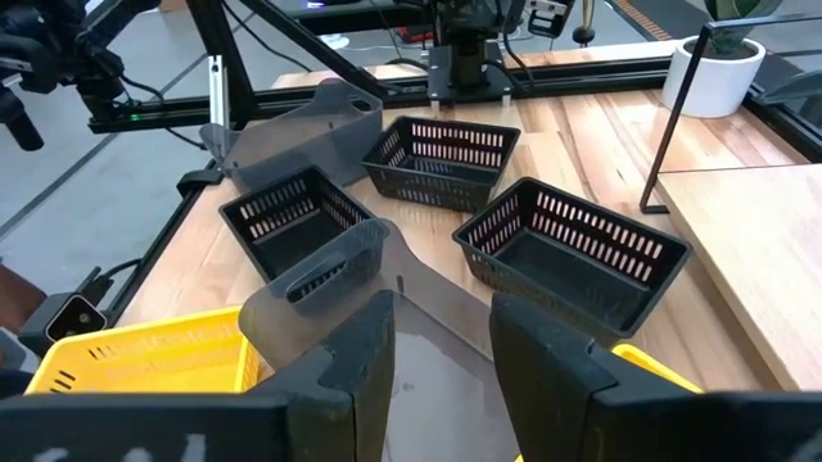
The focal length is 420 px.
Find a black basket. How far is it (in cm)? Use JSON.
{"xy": [434, 162], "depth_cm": 52.8}
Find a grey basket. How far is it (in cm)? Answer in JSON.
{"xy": [324, 135], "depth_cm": 45.4}
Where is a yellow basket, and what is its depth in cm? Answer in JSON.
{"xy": [186, 353], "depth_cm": 33.4}
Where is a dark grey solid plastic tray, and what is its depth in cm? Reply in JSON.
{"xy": [450, 424], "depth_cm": 29.3}
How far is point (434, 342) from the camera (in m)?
0.341
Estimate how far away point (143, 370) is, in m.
0.337
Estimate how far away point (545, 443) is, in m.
0.076
